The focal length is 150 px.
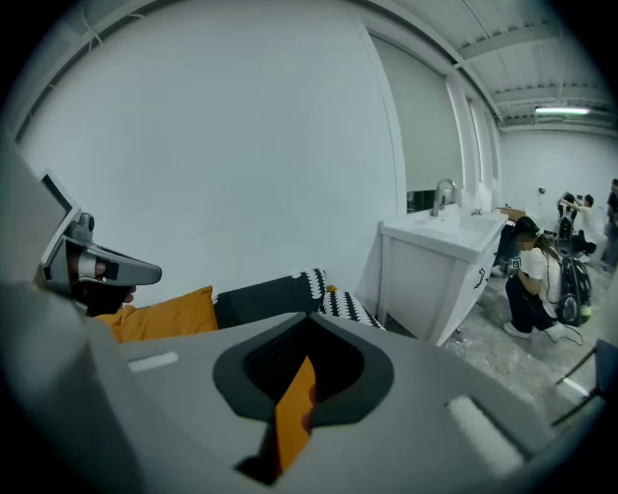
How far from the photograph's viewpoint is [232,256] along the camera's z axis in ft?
2.000

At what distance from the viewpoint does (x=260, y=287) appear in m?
0.661

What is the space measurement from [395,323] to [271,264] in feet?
3.093

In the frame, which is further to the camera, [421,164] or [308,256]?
[421,164]

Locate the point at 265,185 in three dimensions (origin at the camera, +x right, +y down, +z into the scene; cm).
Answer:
(-17.9, -25.2, 56.9)

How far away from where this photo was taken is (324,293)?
68.2 cm

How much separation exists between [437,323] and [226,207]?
42.67 inches

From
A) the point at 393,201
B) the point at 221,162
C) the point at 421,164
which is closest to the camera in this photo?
the point at 221,162

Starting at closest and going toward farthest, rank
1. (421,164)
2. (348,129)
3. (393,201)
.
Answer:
(348,129) < (393,201) < (421,164)

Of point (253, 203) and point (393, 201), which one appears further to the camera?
point (393, 201)

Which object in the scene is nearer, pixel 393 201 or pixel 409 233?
pixel 409 233

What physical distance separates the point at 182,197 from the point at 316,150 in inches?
23.98

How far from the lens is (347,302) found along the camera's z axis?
59.1cm

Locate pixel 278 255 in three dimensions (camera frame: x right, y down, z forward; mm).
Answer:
(-139, 38, 667)

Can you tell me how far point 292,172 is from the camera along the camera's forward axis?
582 millimetres

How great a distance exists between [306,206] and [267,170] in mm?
224

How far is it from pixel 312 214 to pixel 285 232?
0.491ft

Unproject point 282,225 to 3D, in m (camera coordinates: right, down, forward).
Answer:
(-0.116, -0.092, 0.635)

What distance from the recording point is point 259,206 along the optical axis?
0.586 meters

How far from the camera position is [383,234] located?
770 millimetres

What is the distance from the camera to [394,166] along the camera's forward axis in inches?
27.68

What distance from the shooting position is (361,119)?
1.907 ft

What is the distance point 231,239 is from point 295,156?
17.65 inches
